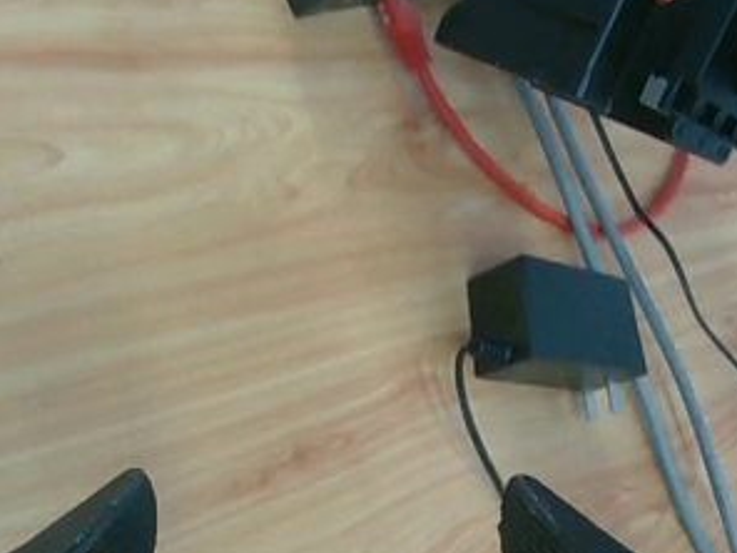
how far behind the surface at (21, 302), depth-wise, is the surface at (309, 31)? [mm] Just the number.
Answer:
112
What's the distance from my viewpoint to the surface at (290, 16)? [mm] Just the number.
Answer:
382
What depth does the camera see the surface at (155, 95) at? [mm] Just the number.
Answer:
330
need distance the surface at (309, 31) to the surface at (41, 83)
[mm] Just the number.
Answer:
120
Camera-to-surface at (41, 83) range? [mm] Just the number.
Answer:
303
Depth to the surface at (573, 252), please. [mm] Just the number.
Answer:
456
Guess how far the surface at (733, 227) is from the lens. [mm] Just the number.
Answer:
560
